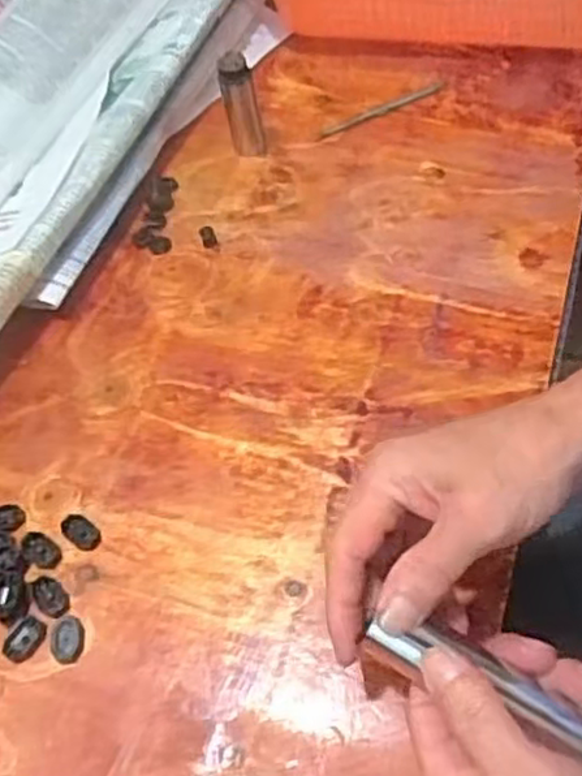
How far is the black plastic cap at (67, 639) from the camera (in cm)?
41.7
